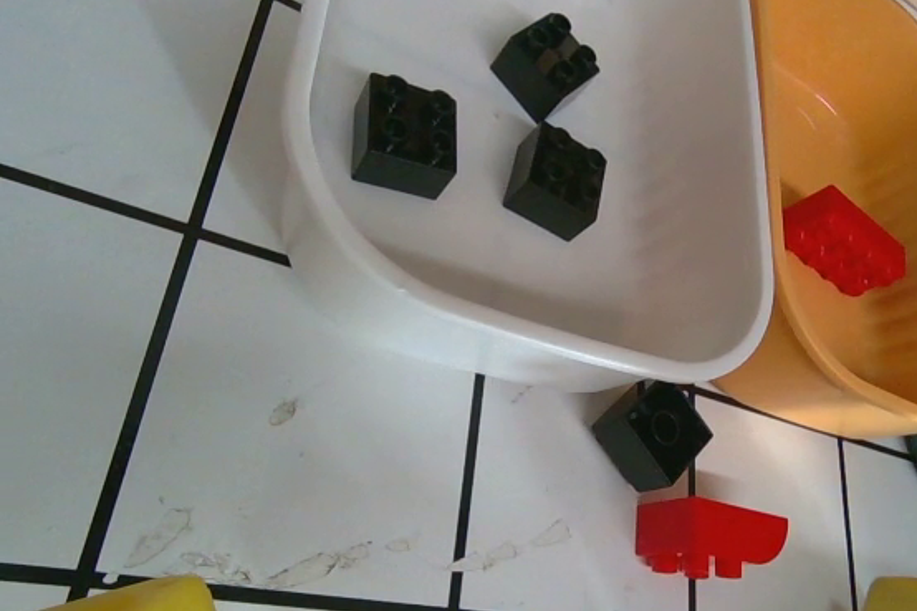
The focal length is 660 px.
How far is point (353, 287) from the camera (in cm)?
17.5
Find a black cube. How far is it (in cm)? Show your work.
Pixel: (652, 432)
Endpoints: (614, 464), (692, 408)
Span in the image = √((692 − 614)² + (464 − 408)²) = 96 px
Real span ≈ 3.7 cm
Distance from the camera = focal length × real span / span in the image = 660 × 3.7 / 96 = 25.4 cm
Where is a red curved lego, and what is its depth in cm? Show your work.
Pixel: (682, 532)
Endpoints: (636, 537), (785, 537)
Span in the image = 785 − 636 = 149 px
Real span ≈ 5.4 cm
Distance from the camera = focal length × real span / span in the image = 660 × 5.4 / 149 = 23.9 cm
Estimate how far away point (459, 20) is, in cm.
27.0
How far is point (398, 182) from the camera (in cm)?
22.7
